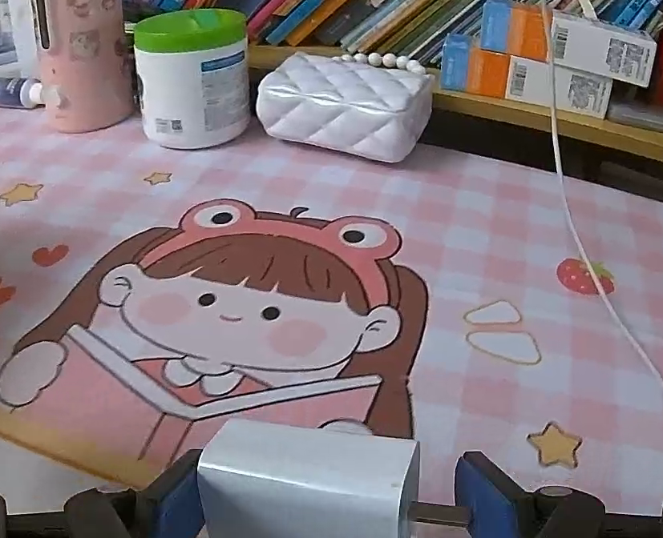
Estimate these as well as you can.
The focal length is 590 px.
Q1. Tell me the distance from the viewpoint to the spot at pixel (122, 187). In millimetres, please.
A1. 424

Q2. depth of the spot at pixel (496, 68)
In millimetres, please.
A2. 473

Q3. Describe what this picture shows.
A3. A robot gripper's view of a desk with a pink checked mat showing a cartoon girl reading, with a pink bottle, a green-lidded tub, a quilted white purse and a shelf of books behind it.

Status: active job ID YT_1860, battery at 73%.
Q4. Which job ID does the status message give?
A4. The active job ID is YT_1860.

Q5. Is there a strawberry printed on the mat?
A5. Yes, a strawberry is printed on the right side of the mat.

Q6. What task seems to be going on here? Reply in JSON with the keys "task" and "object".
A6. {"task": "holding or handling an object with a gripper over a desk", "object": "white box-shaped item"}

Q7. The spot at pixel (285, 391) and the point located at (308, 512): distance? In millimetres, please.
A7. 156

